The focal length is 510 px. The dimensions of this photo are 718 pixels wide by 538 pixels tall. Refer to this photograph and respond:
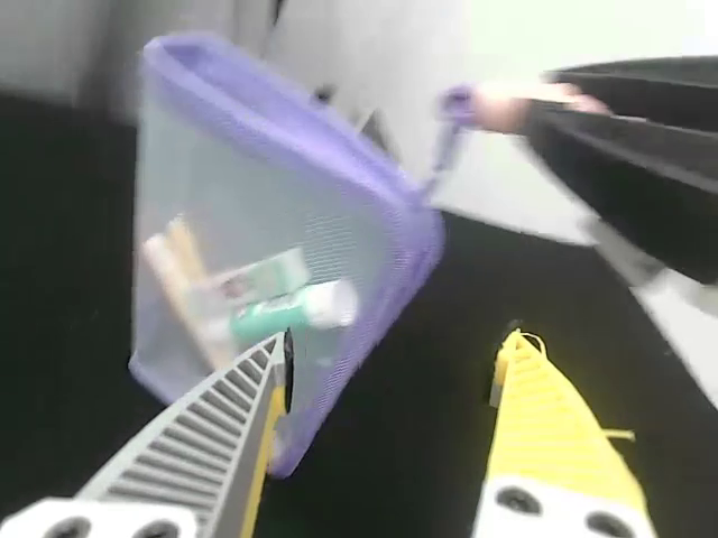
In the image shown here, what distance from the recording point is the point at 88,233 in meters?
0.385

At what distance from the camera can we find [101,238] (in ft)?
1.274

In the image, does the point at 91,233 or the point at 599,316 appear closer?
the point at 91,233

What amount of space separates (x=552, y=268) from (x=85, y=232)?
1.833 feet

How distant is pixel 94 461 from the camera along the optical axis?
28.6 cm

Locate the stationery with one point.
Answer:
[260, 306]

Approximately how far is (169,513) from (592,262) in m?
0.789

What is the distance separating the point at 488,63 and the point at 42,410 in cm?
100.9

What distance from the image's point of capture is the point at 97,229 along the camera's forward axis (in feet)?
1.283

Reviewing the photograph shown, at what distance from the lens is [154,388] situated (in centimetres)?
33.0

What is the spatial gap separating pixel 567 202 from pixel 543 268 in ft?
0.830

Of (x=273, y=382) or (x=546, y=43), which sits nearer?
(x=273, y=382)

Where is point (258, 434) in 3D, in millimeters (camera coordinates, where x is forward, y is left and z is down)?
(100, 17, 34)

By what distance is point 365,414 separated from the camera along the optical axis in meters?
0.394

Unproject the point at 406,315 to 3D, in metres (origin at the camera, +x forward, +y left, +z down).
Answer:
(0.490, -0.058, 0.051)

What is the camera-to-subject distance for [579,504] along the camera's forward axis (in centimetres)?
7.4

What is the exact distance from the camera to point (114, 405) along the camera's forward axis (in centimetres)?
31.2
